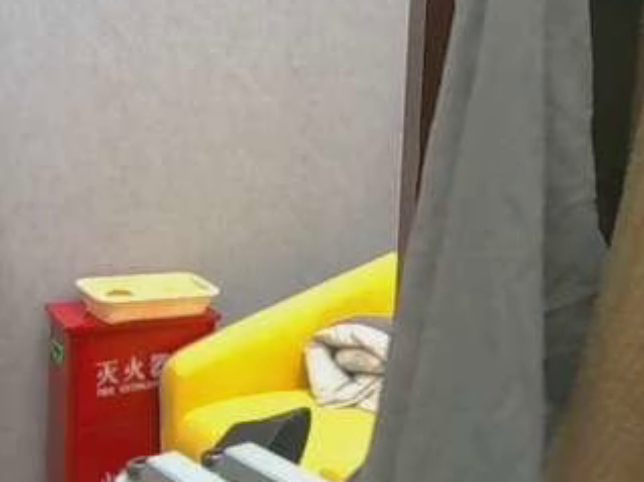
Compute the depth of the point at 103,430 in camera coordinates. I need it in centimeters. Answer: 175.9
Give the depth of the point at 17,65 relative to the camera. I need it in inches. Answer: 67.5
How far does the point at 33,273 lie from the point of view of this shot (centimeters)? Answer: 180.3
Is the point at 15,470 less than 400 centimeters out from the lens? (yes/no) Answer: yes
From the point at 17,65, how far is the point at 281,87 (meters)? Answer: 0.616
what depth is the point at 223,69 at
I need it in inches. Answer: 74.9
